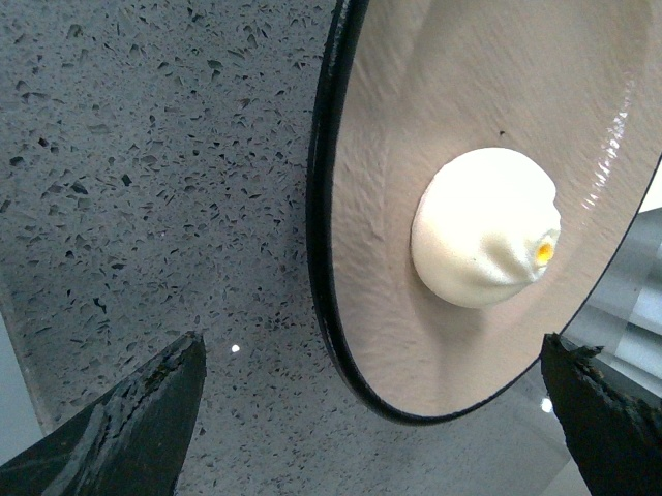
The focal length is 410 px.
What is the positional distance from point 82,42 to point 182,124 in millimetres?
27

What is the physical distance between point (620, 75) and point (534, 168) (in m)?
0.10

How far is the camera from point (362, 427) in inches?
8.59

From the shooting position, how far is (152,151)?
4.13 inches

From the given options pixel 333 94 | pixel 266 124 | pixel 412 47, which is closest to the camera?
pixel 333 94

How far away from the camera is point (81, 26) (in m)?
0.09

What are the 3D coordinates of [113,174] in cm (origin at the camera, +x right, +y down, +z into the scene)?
(-5.4, -2.0, 10.1)

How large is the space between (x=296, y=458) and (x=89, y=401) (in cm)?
10.5

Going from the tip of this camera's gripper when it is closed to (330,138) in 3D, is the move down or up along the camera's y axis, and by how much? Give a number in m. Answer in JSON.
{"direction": "up", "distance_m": 0.044}

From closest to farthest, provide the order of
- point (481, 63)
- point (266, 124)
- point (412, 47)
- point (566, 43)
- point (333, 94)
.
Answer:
point (333, 94) < point (412, 47) < point (266, 124) < point (481, 63) < point (566, 43)

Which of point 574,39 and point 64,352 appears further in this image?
point 574,39

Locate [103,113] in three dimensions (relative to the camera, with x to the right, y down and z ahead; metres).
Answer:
(-0.053, -0.033, 0.095)

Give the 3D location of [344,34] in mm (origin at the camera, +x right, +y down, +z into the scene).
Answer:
(2, -37, 70)

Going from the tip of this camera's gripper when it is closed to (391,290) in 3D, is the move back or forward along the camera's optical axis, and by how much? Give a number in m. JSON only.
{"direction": "forward", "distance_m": 0.024}

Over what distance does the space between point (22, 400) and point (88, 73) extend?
0.276 feet

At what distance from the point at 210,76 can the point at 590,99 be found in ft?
0.59

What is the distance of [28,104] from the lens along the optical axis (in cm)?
8.6

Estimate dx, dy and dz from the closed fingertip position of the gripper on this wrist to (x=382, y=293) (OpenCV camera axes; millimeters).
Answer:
(7, -11, 19)

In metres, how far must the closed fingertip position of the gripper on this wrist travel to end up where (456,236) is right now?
0.05

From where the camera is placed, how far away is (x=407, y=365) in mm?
139

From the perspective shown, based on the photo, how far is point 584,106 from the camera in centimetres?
19.4

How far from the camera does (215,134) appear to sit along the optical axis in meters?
0.11

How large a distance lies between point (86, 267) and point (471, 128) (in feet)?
0.43

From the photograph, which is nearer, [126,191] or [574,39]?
[126,191]

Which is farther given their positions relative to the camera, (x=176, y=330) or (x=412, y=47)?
(x=176, y=330)

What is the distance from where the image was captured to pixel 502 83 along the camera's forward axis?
0.15 metres

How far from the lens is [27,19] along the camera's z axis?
0.08m
